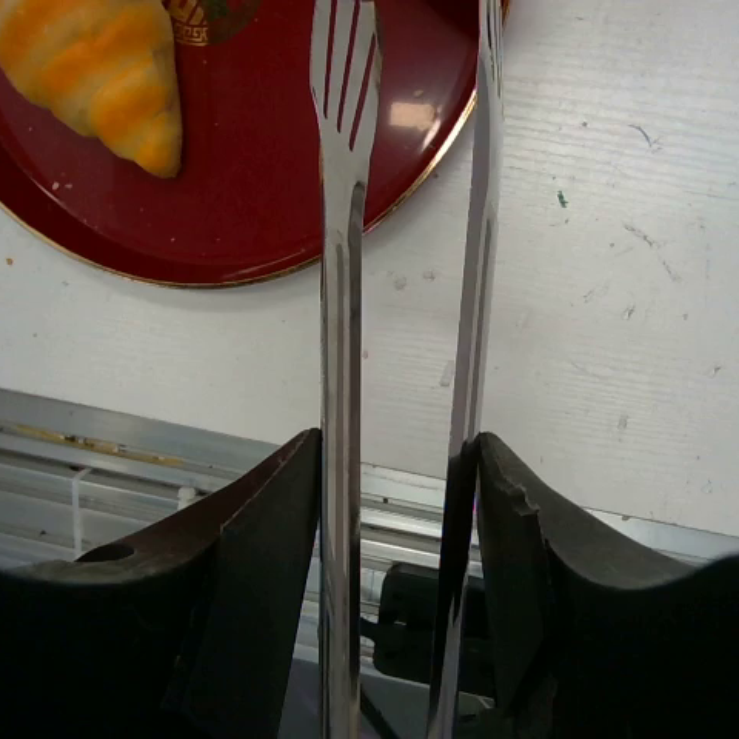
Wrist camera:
Would a rule saying the gripper must be to the left of the orange loaf, in the camera's view, be satisfied?
no

If the gripper shifted slightly left, as seen from its camera, would its distance to the orange loaf become smaller or larger?
smaller

